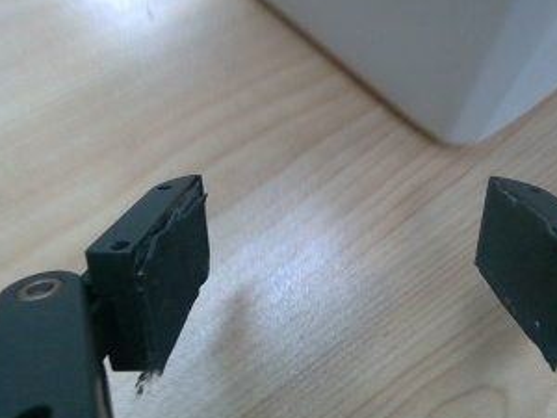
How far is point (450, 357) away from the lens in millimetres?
114

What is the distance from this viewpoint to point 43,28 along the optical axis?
196mm

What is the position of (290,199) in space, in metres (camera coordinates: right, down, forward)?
(0.005, -0.003, 0.145)

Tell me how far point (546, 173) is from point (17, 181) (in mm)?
197

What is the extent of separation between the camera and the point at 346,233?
13.7 centimetres

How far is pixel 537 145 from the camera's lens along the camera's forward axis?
0.150 meters

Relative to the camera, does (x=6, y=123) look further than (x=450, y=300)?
Yes

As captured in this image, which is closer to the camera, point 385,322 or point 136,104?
point 385,322

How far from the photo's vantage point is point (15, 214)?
0.148 metres

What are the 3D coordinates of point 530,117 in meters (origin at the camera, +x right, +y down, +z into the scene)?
(0.105, -0.038, 0.157)

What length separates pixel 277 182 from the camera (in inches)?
5.84

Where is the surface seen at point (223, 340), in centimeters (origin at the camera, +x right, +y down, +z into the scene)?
(-1.6, 3.9, 12.2)

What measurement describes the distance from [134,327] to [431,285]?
0.091 metres

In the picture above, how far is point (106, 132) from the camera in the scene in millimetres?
164

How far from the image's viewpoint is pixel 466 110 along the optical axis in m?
0.129

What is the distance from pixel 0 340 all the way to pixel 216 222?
8.3 cm

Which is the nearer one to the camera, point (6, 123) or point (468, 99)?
point (468, 99)

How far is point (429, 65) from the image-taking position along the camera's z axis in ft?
0.423

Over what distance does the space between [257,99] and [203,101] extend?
0.073ft

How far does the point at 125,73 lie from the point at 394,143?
119 mm

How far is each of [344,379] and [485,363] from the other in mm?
42
